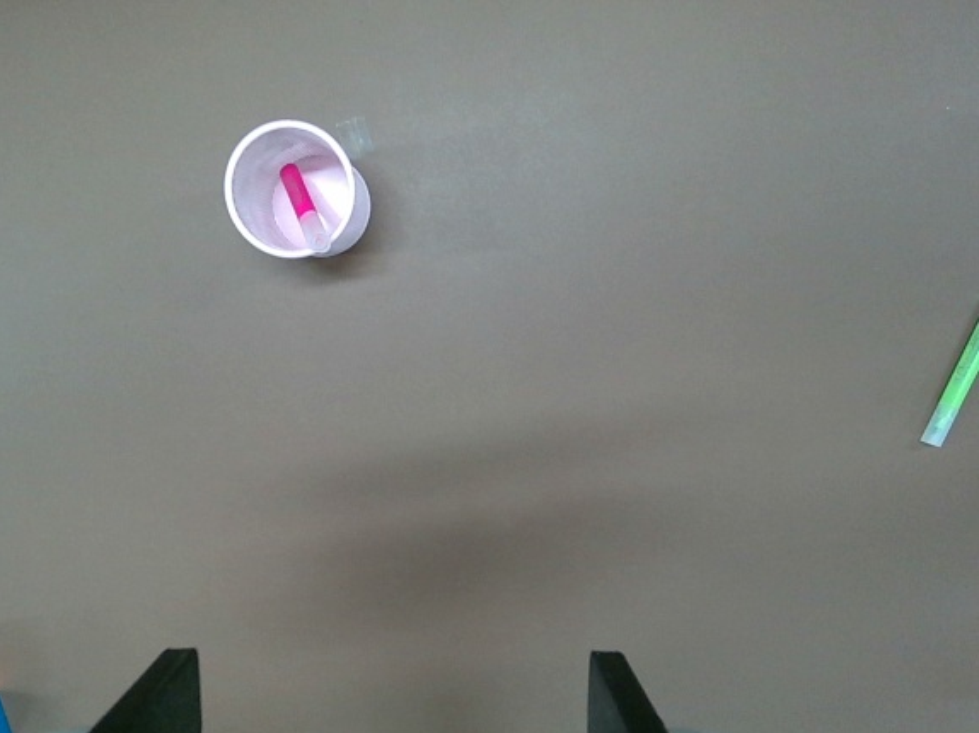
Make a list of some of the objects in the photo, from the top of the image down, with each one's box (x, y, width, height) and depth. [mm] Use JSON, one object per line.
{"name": "white cup", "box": [223, 121, 147, 138], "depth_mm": 497}
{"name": "pink marker", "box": [280, 164, 51, 88], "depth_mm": 434}

